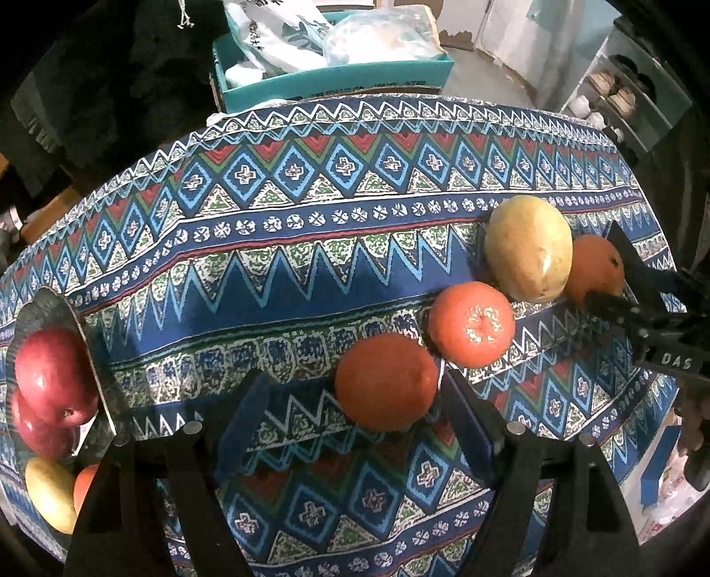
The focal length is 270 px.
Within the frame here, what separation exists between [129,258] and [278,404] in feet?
0.514

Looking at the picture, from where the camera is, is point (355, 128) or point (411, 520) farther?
point (355, 128)

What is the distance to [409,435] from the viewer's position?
13.4 centimetres

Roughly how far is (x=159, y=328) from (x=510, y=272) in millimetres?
207

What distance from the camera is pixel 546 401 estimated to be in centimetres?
14.8

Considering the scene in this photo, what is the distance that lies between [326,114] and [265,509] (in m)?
0.263

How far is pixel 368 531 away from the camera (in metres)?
0.106

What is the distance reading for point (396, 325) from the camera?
0.506 feet

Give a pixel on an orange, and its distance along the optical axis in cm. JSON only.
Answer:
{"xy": [385, 382], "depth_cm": 10.4}

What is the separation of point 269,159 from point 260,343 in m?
0.125

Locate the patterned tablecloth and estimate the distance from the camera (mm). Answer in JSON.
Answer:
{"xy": [284, 249], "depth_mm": 153}

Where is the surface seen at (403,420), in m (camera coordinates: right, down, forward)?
(0.021, 0.051, 0.106)

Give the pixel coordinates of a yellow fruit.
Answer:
[49,493]

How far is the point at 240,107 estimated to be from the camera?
255mm

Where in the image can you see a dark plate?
[49,302]

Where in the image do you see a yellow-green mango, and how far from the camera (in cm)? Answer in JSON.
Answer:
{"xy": [527, 249], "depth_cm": 12.3}

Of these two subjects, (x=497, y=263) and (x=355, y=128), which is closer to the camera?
(x=497, y=263)

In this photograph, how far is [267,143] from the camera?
167mm

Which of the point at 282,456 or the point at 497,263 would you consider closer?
the point at 282,456

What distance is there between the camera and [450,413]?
9.6cm

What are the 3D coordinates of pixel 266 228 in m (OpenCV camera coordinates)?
(-0.052, -0.043, 0.154)

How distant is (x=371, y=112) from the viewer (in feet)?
0.600
